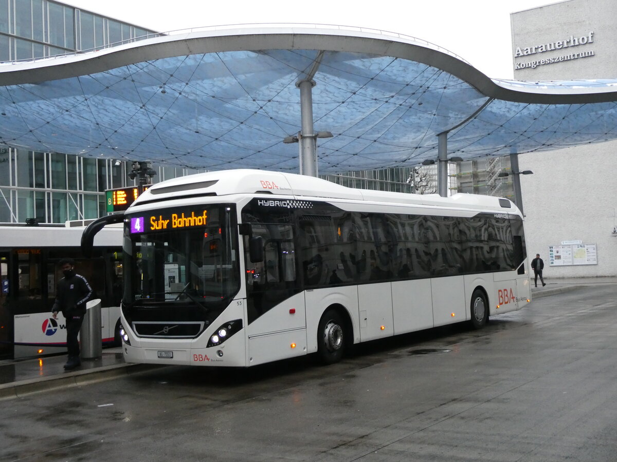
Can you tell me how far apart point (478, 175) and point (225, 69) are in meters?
60.4

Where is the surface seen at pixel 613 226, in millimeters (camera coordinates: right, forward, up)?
(20938, 45750, 335)

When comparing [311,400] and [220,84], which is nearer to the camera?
[311,400]

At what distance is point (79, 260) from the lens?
48.3ft

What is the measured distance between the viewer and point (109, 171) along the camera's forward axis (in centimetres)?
4466

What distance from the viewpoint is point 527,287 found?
61.7 feet

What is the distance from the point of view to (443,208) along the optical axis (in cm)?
1555

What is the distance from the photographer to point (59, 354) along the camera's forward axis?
14.4 meters

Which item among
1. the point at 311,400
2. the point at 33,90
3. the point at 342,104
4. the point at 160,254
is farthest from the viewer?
the point at 342,104

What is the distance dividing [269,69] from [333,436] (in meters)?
16.8

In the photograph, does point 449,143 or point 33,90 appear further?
point 449,143

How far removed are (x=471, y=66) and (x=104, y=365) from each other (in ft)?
55.3

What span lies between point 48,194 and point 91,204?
3340mm

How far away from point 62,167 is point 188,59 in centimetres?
2407

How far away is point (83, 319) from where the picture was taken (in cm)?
1209

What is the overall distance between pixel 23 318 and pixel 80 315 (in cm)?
227

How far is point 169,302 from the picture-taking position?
402 inches

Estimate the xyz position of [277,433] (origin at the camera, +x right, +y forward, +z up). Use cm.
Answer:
(-32, 696, -212)

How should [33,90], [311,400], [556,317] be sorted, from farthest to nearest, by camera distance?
[33,90] → [556,317] → [311,400]

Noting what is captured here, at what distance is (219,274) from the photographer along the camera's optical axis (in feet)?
32.4

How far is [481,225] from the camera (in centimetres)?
1689

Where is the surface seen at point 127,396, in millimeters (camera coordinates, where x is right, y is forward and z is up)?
(-2635, 9695, -2411)

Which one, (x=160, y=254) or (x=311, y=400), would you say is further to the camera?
(x=160, y=254)
